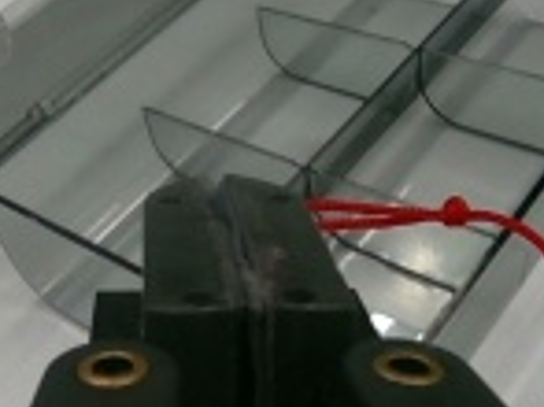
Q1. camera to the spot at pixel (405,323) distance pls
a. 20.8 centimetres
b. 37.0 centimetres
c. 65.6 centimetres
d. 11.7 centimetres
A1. a. 20.8 centimetres

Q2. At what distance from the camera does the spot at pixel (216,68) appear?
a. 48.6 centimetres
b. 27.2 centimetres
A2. b. 27.2 centimetres

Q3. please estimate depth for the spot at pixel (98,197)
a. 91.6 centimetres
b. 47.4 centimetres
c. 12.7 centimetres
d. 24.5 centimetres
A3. d. 24.5 centimetres

